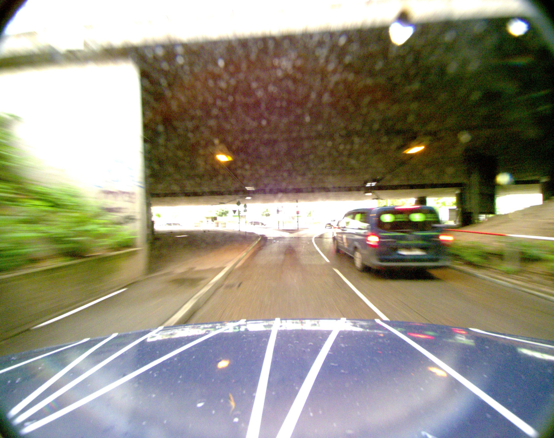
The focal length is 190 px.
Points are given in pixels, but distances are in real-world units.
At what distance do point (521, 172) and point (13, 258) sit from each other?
22.4 meters

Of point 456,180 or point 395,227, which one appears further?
point 456,180

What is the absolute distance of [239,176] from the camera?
12.4 metres

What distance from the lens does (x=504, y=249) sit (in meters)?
4.69

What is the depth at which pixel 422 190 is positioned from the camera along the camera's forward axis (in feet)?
72.0

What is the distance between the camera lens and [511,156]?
30.8 ft

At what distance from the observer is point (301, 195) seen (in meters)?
23.2

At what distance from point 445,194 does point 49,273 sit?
115 ft

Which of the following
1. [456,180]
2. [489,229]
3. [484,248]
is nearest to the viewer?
[484,248]

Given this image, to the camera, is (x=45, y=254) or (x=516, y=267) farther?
(x=516, y=267)

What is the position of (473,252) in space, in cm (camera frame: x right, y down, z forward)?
(575, 93, 573)

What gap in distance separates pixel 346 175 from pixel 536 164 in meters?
10.2

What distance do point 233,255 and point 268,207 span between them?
45.3 meters

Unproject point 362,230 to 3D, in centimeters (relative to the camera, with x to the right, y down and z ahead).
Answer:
(226, 24, 522)

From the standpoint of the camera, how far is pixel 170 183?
1366 cm

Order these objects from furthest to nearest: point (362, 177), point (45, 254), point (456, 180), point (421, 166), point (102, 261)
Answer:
point (456, 180) > point (362, 177) > point (421, 166) > point (102, 261) > point (45, 254)

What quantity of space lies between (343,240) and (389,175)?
27.8 feet

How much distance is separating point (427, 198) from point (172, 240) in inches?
1354

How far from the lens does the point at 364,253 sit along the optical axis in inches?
193

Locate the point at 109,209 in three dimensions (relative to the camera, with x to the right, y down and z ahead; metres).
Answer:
(-4.05, -0.29, 4.68)

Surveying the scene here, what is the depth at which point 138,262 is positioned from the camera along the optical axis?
185 inches

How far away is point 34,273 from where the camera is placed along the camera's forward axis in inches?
117

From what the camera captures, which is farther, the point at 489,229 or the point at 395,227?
the point at 489,229
